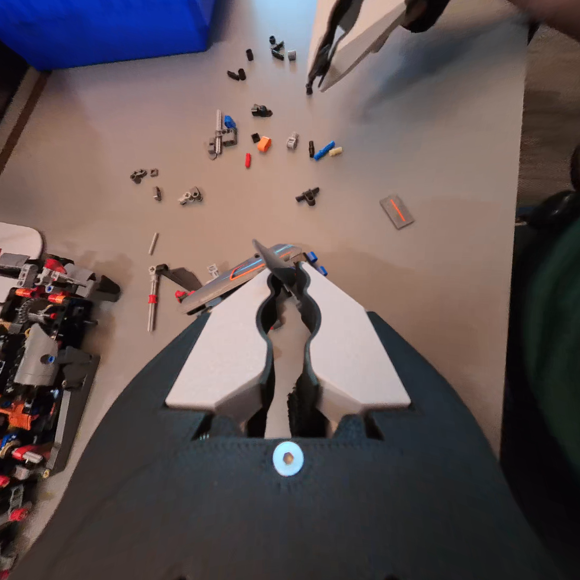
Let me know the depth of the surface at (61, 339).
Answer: Around 0.22 m.
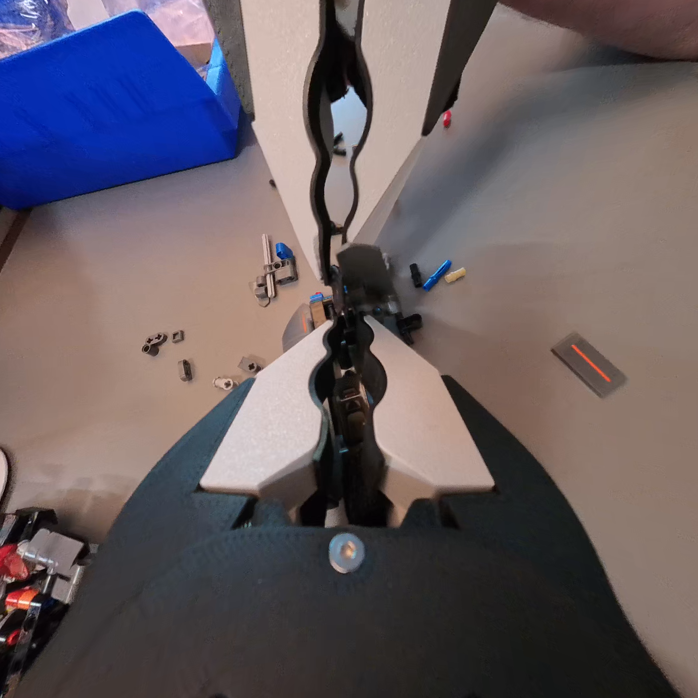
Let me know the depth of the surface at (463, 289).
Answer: Around 0.18 m.
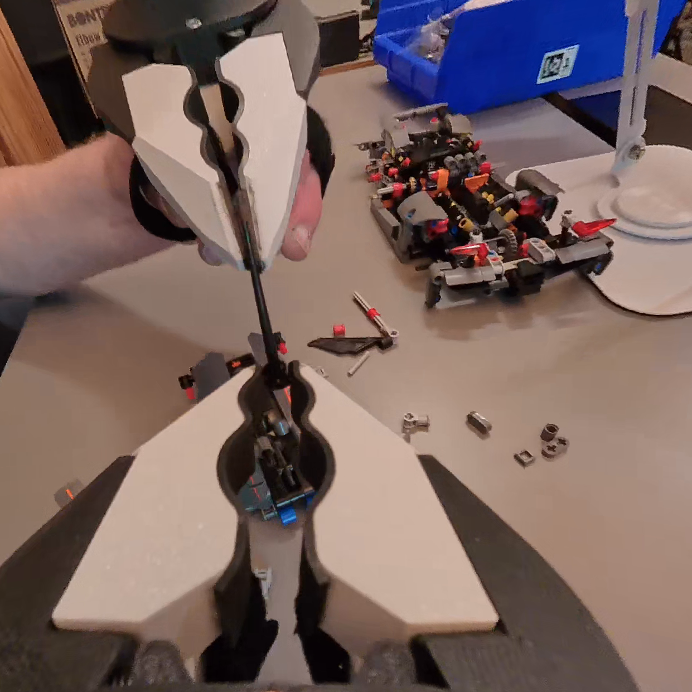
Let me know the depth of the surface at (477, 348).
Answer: Around 0.33 m.
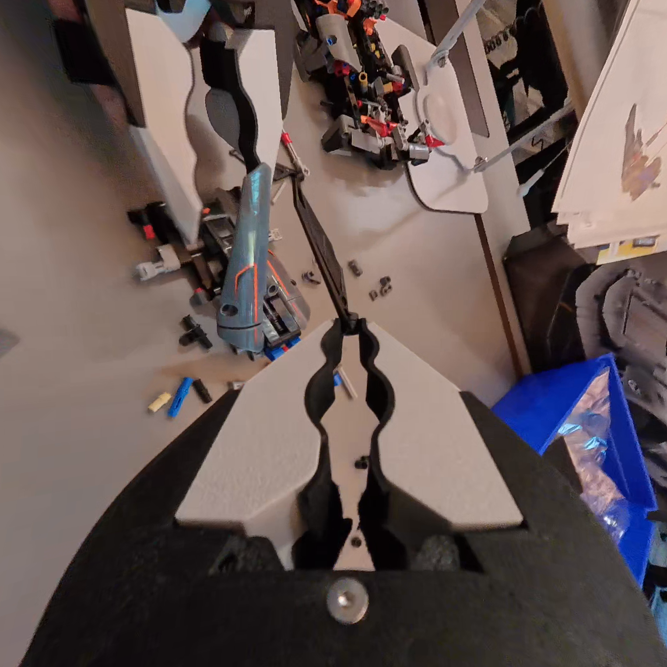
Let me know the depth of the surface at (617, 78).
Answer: Around 0.26 m.
